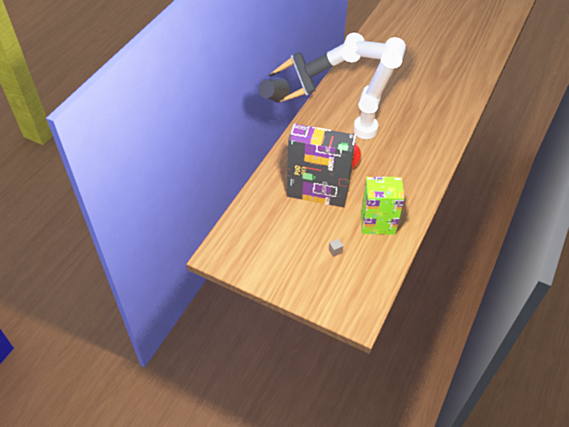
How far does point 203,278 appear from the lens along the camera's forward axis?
8.385ft

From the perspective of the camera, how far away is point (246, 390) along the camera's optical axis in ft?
7.55

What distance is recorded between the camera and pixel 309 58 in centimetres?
272.8

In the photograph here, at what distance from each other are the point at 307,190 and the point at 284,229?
12.1 cm

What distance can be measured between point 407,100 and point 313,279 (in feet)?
2.39

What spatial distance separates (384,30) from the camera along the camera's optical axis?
2211mm

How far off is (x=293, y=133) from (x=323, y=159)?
0.319 ft

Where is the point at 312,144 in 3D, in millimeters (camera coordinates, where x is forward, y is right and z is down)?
(1561, 68, -168)

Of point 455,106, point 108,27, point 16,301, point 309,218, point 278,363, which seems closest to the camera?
point 309,218

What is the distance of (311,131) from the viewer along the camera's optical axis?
5.214 ft

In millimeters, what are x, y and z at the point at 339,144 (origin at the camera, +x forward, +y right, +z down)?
(1561, 134, -168)

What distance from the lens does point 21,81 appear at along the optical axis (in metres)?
2.77

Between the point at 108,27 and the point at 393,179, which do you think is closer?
the point at 393,179

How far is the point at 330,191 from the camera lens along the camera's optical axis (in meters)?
1.68

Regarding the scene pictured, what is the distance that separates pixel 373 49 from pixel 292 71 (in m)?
0.95

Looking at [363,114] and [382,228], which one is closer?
[382,228]

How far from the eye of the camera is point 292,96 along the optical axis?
6.047ft

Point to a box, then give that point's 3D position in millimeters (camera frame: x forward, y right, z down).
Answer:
(381, 205), at (1571, 239, -19)
